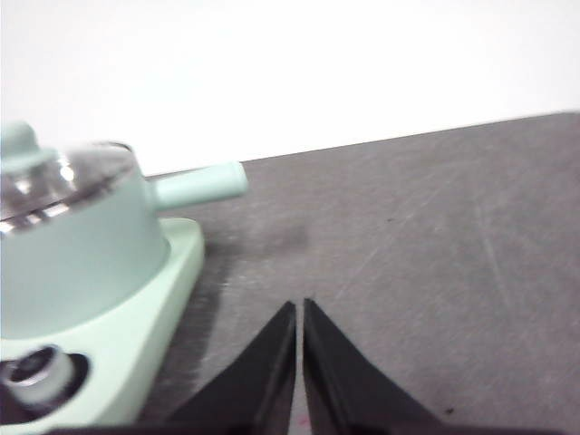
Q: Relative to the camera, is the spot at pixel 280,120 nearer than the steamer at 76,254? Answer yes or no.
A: No
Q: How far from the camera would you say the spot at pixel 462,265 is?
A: 36.8 centimeters
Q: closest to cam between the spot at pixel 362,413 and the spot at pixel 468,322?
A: The spot at pixel 362,413
